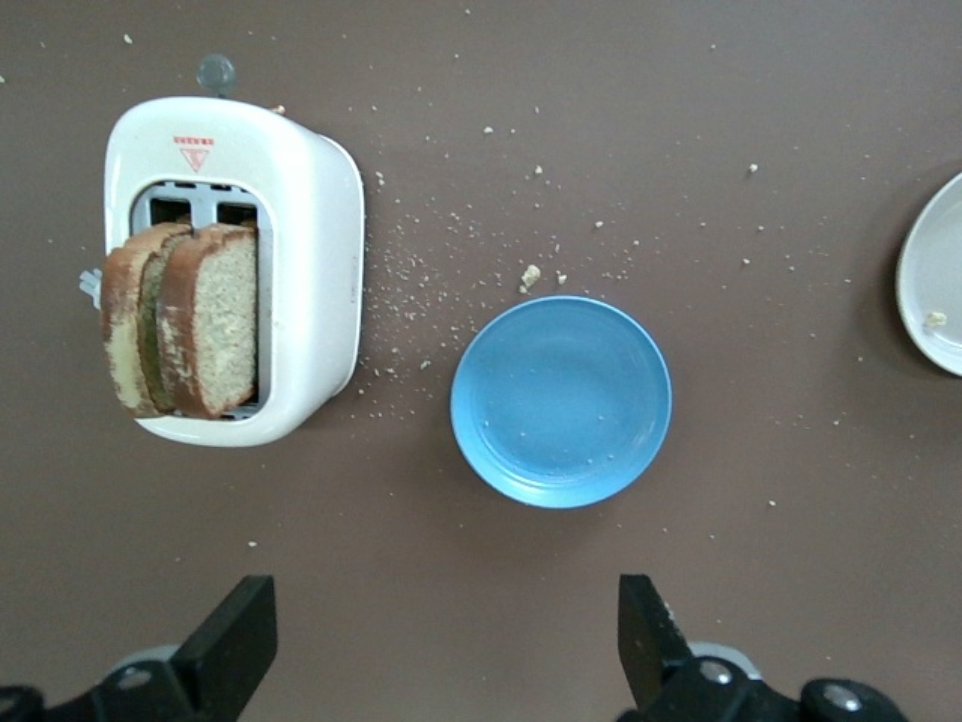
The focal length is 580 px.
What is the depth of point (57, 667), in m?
0.609
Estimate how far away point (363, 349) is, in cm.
53.5
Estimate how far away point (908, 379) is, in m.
0.541
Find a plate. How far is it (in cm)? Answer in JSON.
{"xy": [562, 384], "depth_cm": 53.8}
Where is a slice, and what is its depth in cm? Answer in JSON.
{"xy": [208, 286], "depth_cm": 30.7}
